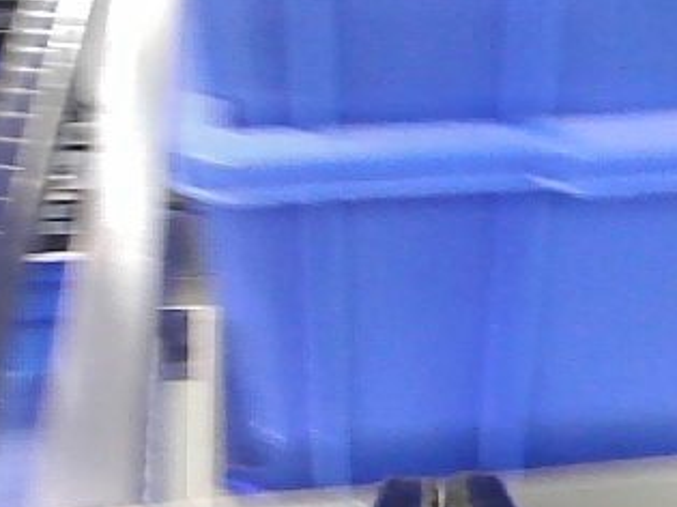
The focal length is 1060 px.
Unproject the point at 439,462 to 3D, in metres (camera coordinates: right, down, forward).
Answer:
(0.042, 0.088, 0.440)

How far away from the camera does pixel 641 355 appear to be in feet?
1.37

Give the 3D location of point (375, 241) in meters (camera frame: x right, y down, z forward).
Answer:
(0.013, -0.004, 0.381)

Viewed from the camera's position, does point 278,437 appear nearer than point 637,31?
No

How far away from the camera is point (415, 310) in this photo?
0.40 metres

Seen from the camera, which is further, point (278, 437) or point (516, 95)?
point (278, 437)

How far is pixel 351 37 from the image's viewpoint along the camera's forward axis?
35.0 cm

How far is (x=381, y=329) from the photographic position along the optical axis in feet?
1.33

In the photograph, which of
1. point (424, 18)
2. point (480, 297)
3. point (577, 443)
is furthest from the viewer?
point (577, 443)

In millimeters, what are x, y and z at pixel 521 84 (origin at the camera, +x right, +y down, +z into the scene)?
(63, -58, 362)

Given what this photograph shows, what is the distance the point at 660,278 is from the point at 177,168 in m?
0.18

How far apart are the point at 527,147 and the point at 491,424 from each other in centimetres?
12.9

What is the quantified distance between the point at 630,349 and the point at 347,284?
0.391ft

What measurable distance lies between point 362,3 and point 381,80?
2.7 cm

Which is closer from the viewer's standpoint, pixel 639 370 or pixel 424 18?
pixel 424 18

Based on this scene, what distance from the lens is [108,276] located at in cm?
53.0

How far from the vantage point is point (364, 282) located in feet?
1.28

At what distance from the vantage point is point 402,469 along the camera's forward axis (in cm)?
43.2

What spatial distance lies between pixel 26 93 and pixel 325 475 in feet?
1.39

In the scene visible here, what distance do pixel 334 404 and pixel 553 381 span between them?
89 millimetres

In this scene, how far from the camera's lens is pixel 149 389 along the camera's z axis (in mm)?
472

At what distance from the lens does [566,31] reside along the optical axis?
35.2 centimetres

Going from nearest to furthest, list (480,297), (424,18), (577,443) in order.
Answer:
1. (424,18)
2. (480,297)
3. (577,443)
